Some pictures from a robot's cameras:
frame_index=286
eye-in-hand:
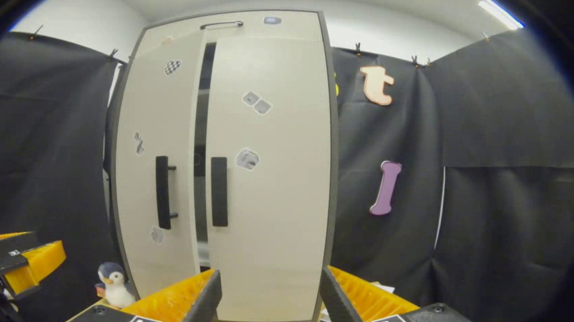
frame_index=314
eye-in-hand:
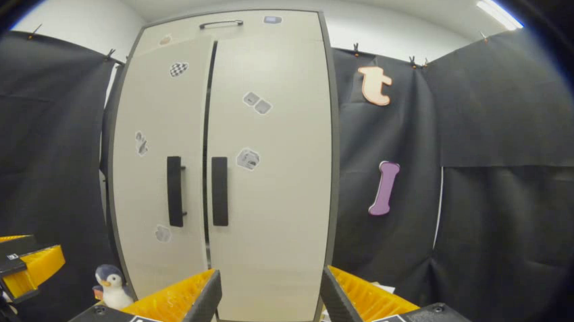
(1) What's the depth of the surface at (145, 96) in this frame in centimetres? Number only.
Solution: 40.0
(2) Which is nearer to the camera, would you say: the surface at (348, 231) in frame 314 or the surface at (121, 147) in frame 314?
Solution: surface at (121, 147) in frame 314
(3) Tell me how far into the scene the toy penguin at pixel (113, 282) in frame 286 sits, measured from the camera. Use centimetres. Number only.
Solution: 43.9
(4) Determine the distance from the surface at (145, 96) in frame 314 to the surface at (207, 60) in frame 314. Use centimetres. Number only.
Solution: 17.0
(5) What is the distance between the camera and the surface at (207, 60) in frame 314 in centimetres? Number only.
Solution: 41.6
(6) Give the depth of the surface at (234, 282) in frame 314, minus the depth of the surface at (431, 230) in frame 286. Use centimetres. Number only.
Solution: -54.1
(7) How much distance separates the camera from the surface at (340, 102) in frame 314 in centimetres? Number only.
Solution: 102.6
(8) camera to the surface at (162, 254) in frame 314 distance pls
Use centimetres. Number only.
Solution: 37.7
